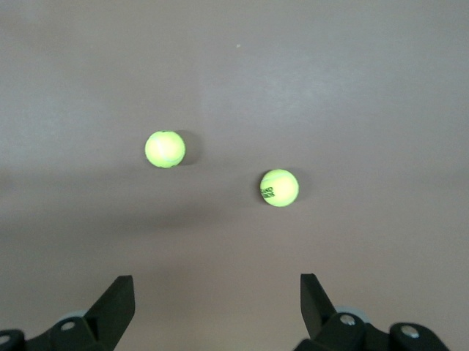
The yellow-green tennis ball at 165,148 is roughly 67 millimeters across.
